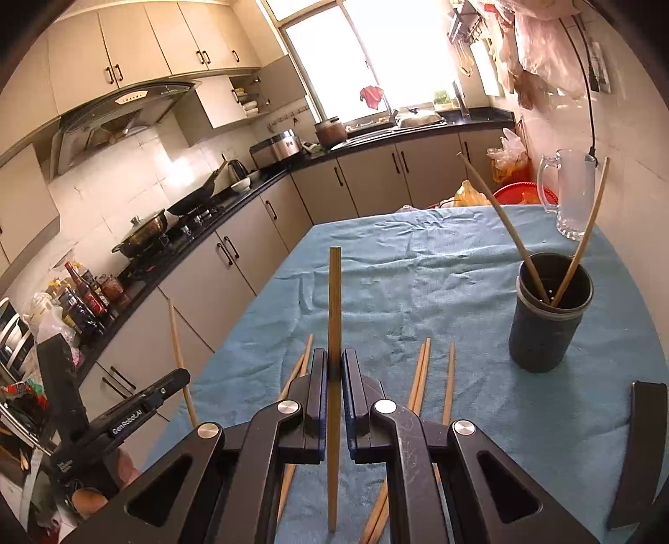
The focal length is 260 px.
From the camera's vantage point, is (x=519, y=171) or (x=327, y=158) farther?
(x=327, y=158)

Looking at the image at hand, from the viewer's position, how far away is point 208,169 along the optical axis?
1614 millimetres

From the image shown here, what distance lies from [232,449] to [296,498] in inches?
8.00

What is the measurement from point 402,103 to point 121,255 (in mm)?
2126

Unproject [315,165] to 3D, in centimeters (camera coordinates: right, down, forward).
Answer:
(-8.3, -78.7, 149.5)

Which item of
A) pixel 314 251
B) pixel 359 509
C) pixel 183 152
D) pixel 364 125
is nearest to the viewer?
pixel 359 509

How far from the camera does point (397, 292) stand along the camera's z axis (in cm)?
37.5

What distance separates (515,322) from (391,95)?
6.441 feet

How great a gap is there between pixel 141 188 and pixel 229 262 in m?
0.822

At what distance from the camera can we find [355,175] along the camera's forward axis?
4.780 feet

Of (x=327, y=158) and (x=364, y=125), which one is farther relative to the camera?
(x=364, y=125)

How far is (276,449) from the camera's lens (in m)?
0.062

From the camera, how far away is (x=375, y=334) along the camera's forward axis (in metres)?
0.329

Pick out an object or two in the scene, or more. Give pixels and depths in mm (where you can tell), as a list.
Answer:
- dark utensil holder [550,322]
- blue cloth [418,268]: 397 mm

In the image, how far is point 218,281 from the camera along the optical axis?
1109 millimetres

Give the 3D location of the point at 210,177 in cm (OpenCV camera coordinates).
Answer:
(-57.7, -54.3, 107.1)

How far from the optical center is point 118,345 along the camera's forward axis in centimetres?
67.3

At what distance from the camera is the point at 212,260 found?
108.2 centimetres
